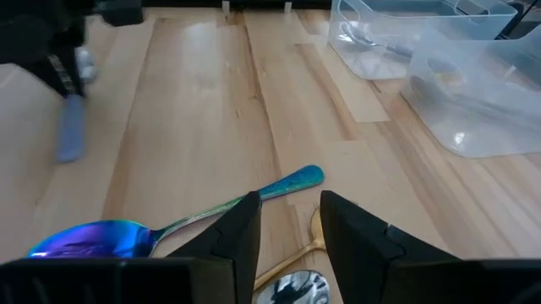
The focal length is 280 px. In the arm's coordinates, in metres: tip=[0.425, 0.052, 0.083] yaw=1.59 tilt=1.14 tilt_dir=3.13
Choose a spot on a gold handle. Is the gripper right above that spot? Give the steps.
Gold handle: at (292, 257)
Where the gripper would land: (276, 279)
Gap right in the image: about 0.011 m
Gap up in the image: about 0.019 m
Image right, in the arm's axes = (cos(yaw), sin(yaw)) = (cos(1.59), sin(1.59)) = (-0.019, 1.000)
Image up, in the arm's axes = (-sin(yaw), cos(yaw)) = (-1.000, -0.019)
Move = gap right * image right + gap up * image up = 0.011 * (-0.019, 1.000) + 0.019 * (-1.000, -0.019) = (-0.019, 0.011) m
Target = tip + move = (0.425, 0.052) + (-0.019, 0.011) = (0.406, 0.063) m
Distance to move = sqrt((-0.019)^2 + 0.011^2) = 0.022 m
Lined up (within 0.02 m)? 0.022 >= 0.02, so no
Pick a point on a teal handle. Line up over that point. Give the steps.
Teal handle: at (279, 186)
Where the gripper would land: (276, 279)
Gap right in the image: about 0.003 m
Gap up in the image: about 0.076 m
Image right, in the arm's axes = (cos(yaw), sin(yaw)) = (cos(1.59), sin(1.59)) = (-0.019, 1.000)
Image up, in the arm's axes = (-sin(yaw), cos(yaw)) = (-1.000, -0.019)
Move = gap right * image right + gap up * image up = 0.003 * (-0.019, 1.000) + 0.076 * (-1.000, -0.019) = (-0.076, 0.002) m
Target = tip + move = (0.425, 0.052) + (-0.076, 0.002) = (0.349, 0.054) m
Distance to move = sqrt((-0.076)^2 + 0.002^2) = 0.076 m
Already lined up (within 0.02 m)? 0.076 >= 0.02, so no
